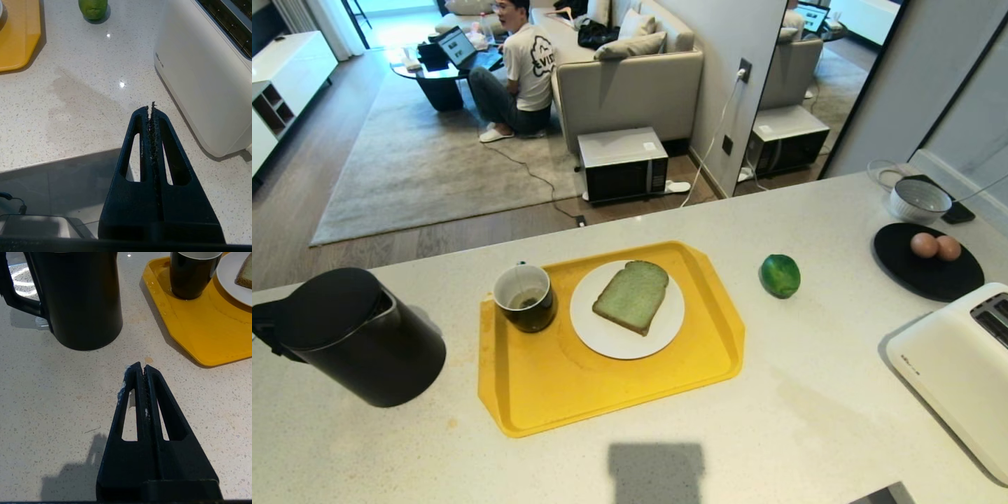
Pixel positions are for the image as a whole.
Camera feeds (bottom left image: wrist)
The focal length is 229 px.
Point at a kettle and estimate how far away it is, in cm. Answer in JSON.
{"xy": [79, 298], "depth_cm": 31.5}
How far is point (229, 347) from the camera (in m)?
0.408
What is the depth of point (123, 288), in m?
0.491
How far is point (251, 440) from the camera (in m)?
0.327
